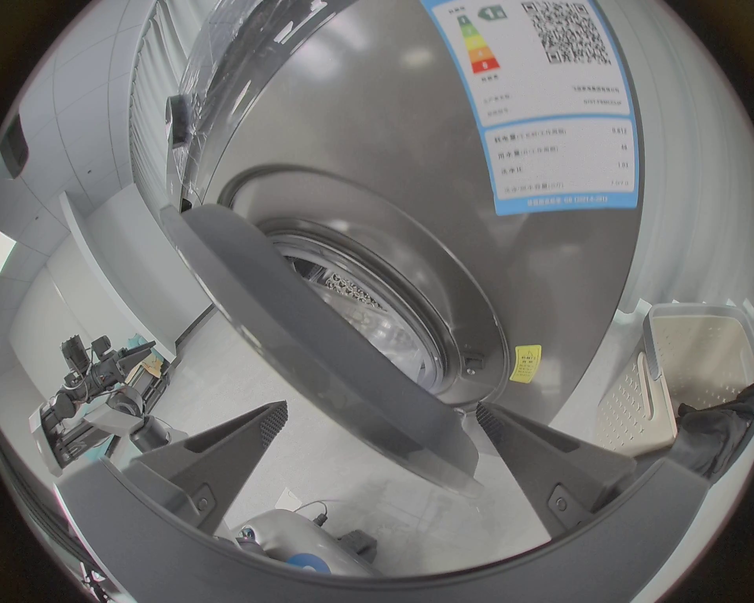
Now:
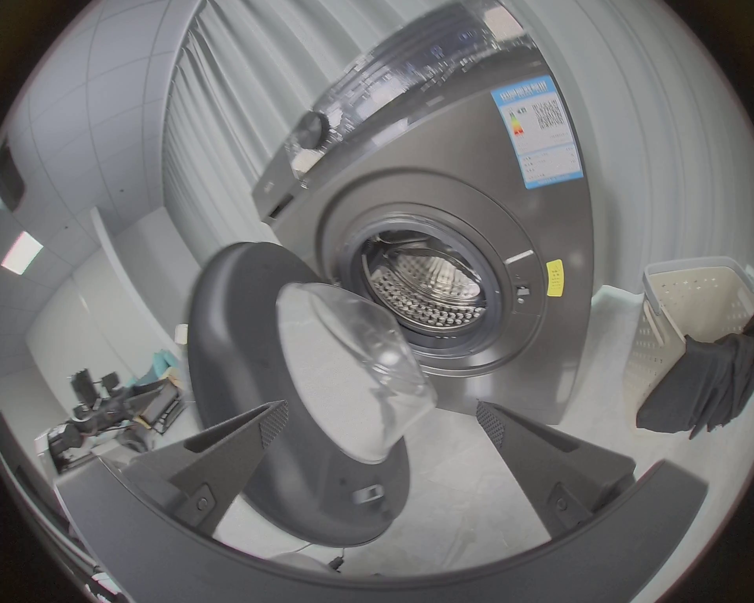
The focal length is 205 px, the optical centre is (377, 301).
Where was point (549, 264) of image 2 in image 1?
[520, 348]
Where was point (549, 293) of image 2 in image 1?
[513, 378]
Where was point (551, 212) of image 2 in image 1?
[546, 273]
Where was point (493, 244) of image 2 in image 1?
[429, 300]
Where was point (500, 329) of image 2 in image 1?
[443, 388]
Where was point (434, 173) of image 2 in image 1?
[317, 176]
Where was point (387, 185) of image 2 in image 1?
[266, 195]
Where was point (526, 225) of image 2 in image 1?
[489, 287]
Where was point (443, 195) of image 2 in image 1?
[339, 214]
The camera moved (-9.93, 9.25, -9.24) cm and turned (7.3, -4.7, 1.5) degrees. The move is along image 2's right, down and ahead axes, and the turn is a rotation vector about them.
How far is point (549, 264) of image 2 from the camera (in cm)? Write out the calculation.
In image 1: (520, 348)
Lens distortion: too large to triangulate
Depth ≈ 20.7 cm
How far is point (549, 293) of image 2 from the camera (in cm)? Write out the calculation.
In image 1: (513, 378)
Lens distortion: too large to triangulate
Depth ≈ 22.7 cm
